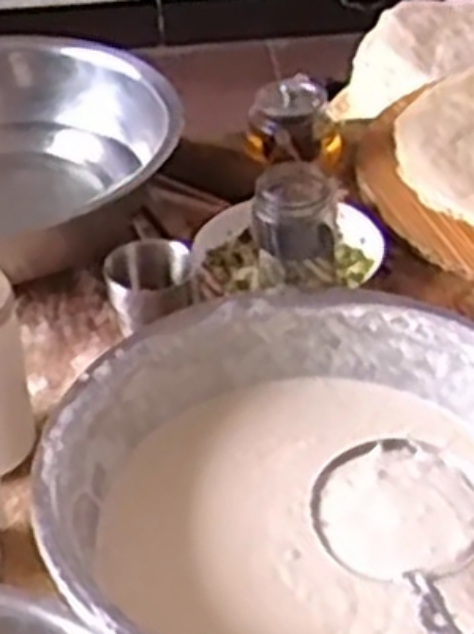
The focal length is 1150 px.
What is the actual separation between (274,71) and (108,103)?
1.11 m

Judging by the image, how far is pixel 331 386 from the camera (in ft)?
2.97

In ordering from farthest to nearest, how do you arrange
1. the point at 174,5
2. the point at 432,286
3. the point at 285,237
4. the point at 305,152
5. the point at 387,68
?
the point at 174,5 > the point at 387,68 > the point at 305,152 > the point at 432,286 > the point at 285,237

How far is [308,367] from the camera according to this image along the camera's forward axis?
90.8 cm

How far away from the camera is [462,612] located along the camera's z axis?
73.2cm

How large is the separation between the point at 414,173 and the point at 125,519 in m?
0.52

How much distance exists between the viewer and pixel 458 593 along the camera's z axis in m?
0.74

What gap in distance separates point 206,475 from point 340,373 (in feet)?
0.45

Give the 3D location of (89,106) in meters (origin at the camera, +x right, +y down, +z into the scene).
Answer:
(-0.154, -0.220, 1.201)

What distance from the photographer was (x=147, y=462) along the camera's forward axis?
854mm

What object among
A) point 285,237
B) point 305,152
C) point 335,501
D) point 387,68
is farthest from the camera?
point 387,68

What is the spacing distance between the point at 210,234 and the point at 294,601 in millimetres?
450

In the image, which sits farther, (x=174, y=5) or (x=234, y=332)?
(x=174, y=5)

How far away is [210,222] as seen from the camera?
111.5 cm

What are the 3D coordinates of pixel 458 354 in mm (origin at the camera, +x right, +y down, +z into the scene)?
(165, 28, 845)

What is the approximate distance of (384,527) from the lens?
0.70 m

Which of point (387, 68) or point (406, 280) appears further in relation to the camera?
point (387, 68)

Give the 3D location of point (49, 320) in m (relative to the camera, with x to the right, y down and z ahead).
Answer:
(-0.169, 0.002, 1.053)

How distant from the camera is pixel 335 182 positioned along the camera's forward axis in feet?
3.78

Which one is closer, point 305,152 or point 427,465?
point 427,465

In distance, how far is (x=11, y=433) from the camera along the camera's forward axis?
0.87 meters

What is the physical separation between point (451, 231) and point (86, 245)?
345 mm

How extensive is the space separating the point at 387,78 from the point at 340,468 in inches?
31.87
